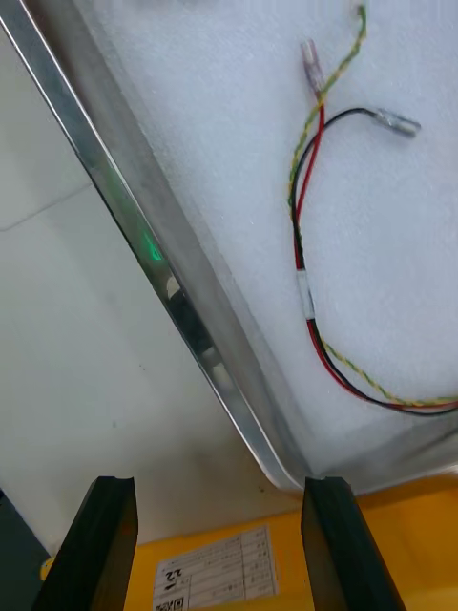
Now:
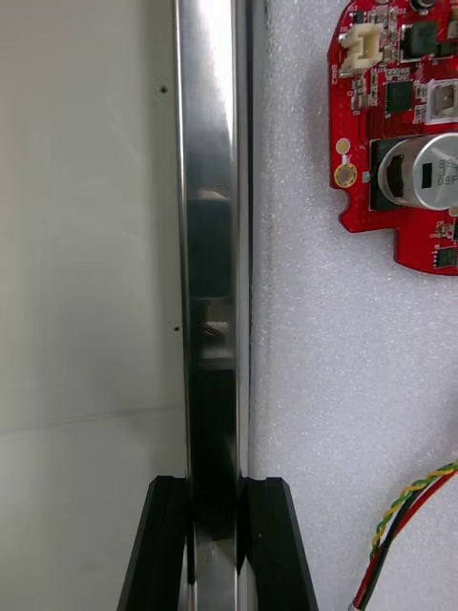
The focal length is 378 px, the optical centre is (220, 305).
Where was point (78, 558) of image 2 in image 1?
[105, 294]
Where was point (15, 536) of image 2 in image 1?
[64, 284]
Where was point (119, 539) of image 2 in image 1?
[124, 276]
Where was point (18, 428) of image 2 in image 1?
[39, 208]
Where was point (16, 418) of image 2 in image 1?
[36, 202]
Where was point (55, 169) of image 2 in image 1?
out of view
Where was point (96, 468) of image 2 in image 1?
[92, 225]
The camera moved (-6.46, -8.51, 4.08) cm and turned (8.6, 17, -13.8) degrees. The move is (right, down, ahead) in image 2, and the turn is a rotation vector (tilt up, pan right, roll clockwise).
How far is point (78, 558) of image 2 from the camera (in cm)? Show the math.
In image 1: (105, 294)
Lens distortion: too large to triangulate
Depth by eye ≈ 12.6 cm
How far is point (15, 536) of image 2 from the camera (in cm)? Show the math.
In image 1: (64, 284)
Lens distortion: small
Corrected for the turn = (64, 284) rotated by (-8.6, -17, 13.8) degrees = (-83, 283)
Parallax in y = 283 - 536 = -253 px
Pixels from centre = 283 - 305 = -22 px
Depth = (focal length × move down - pixels from centre × move ahead) / parallax = (378 × (-8.51) - (-22) × 4.08) / (-253) = (-3216.78 - (-89.76)) / (-253) = -3127.02 / (-253) = 12.4 cm
